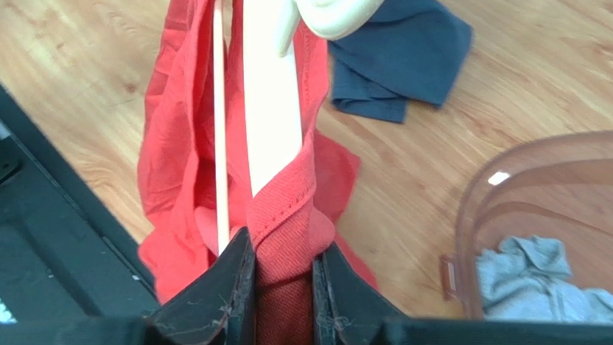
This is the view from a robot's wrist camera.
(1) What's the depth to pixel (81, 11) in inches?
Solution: Roughly 25.5 in
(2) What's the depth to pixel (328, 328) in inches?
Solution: Roughly 2.9 in
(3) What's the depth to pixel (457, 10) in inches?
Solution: Roughly 24.3 in
